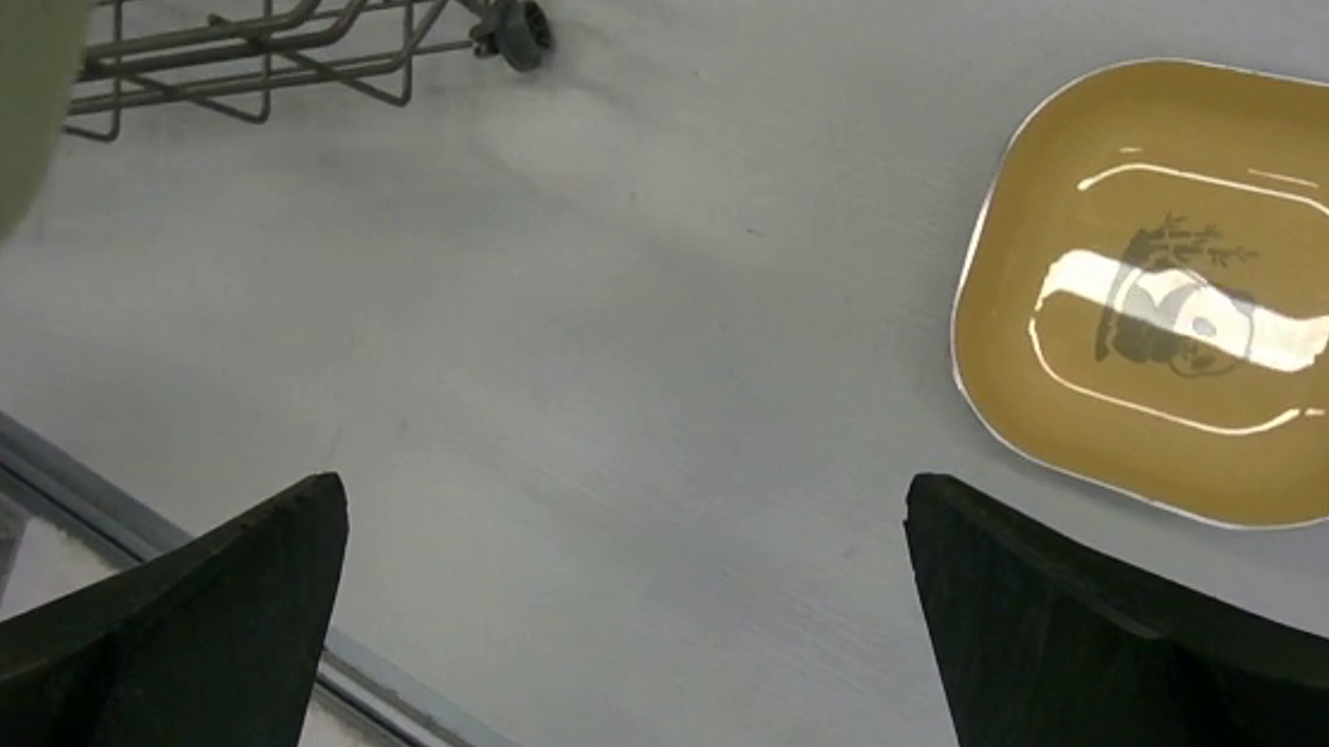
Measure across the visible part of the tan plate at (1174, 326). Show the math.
Real span ~ 15.1 cm
Edge pixels: (1170, 61), (1170, 506)
Span in pixels = 506 - 61 = 445 px
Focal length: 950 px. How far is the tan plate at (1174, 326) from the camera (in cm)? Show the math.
Depth = focal length * real span / span in pixels = 950 * 15.1 / 445 = 32.2 cm
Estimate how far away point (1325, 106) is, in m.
0.302
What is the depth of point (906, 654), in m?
0.393
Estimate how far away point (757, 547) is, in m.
0.418
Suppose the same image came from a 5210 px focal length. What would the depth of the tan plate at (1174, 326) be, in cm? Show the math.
Depth = focal length * real span / span in pixels = 5210 * 15.1 / 445 = 176.8 cm
